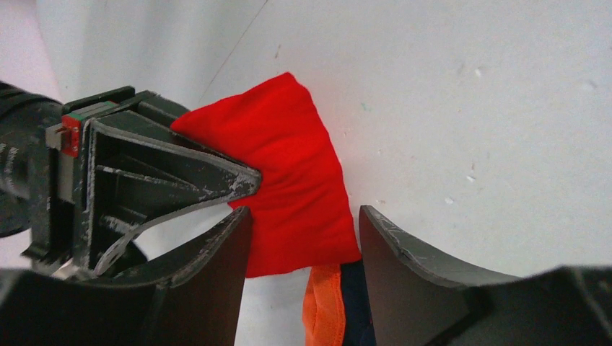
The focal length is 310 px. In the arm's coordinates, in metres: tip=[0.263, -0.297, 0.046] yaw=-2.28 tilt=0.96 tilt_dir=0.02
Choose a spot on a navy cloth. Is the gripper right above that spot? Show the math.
Navy cloth: at (360, 328)
Spot straight below the gripper: (333, 202)
Error right in the image: about 0.017 m
Error up in the image: about -0.071 m
Image right, in the arm's axes = (cos(yaw), sin(yaw)) = (cos(-2.28), sin(-2.28)) = (-0.651, -0.759)
Image up, in the arm's axes = (-sin(yaw), cos(yaw)) = (0.759, -0.651)
Move = error right * image right + error up * image up = 0.017 * (-0.651, -0.759) + (-0.071) * (0.759, -0.651) = (-0.065, 0.033) m
Goal = tip + move = (0.263, -0.297) + (-0.065, 0.033) = (0.198, -0.264) m
Length of the move = sqrt((-0.065)^2 + 0.033^2) = 0.073 m
Lined up (within 0.02 m)? 0.073 >= 0.02, so no
